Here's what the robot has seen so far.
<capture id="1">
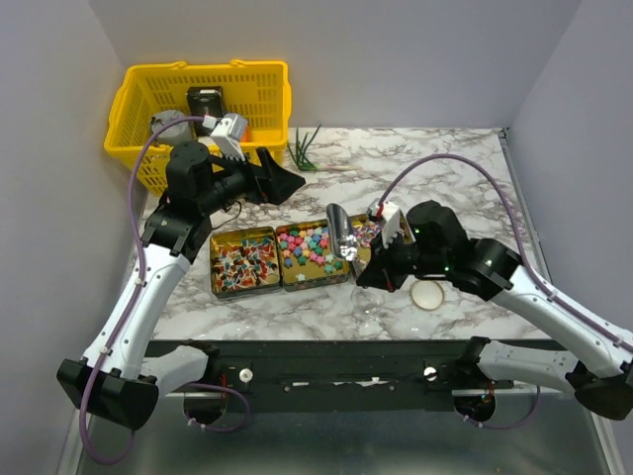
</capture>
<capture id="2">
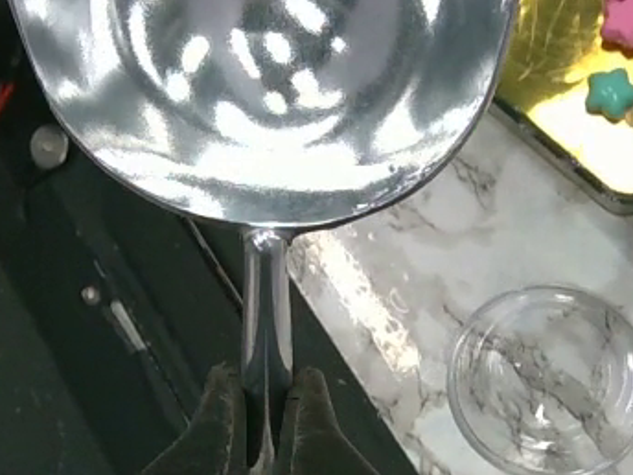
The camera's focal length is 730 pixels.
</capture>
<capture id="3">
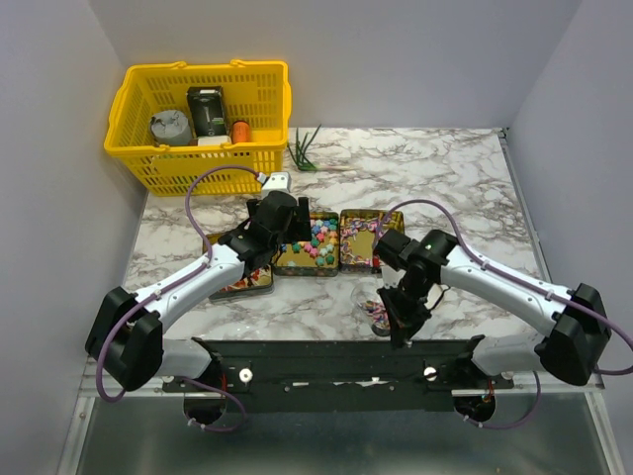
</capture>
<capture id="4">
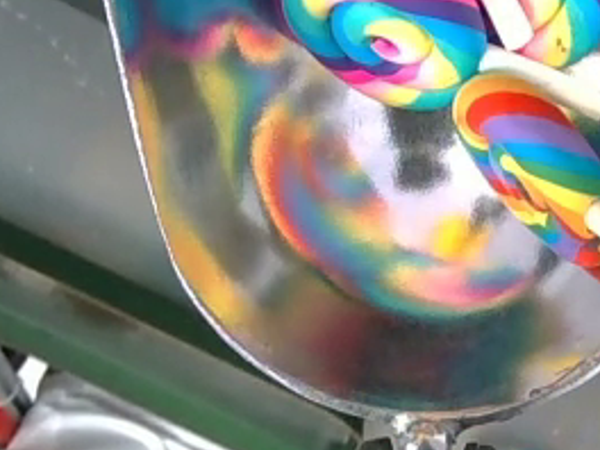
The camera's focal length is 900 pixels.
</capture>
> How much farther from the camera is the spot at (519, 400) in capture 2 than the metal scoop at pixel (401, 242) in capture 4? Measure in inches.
9
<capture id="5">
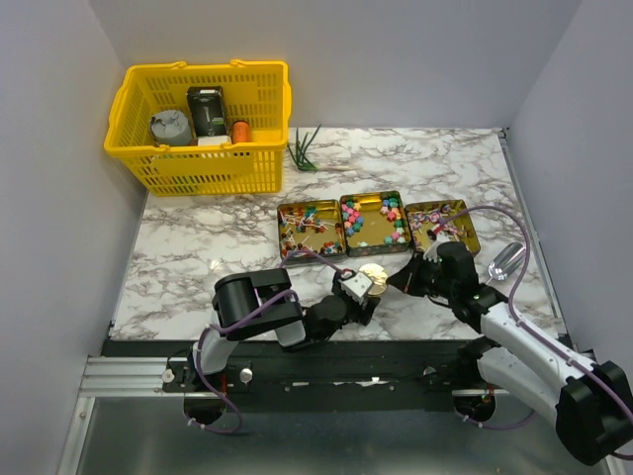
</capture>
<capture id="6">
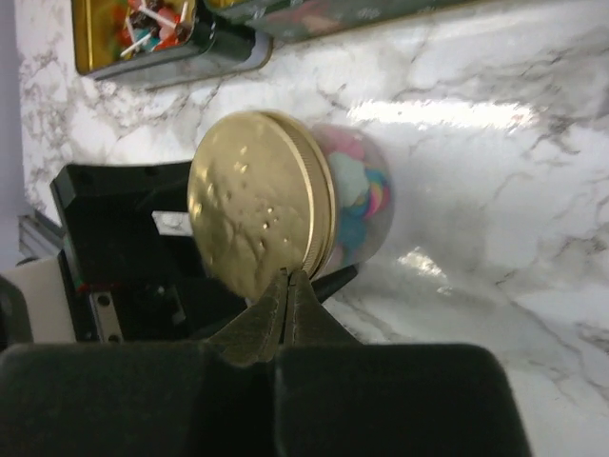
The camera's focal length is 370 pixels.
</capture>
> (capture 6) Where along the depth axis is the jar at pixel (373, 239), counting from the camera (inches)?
7
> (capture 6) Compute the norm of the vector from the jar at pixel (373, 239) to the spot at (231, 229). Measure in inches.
3
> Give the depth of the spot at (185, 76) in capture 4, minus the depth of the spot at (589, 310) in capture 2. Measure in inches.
-8
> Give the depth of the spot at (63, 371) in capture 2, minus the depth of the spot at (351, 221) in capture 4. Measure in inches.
13
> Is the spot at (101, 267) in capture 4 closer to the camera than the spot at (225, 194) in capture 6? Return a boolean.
false
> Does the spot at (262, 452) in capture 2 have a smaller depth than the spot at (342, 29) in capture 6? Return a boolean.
true
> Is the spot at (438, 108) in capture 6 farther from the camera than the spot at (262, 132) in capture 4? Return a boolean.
true
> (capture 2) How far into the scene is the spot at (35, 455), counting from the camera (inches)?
18
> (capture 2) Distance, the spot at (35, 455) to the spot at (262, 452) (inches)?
16
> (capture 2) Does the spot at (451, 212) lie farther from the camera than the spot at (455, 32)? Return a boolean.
true
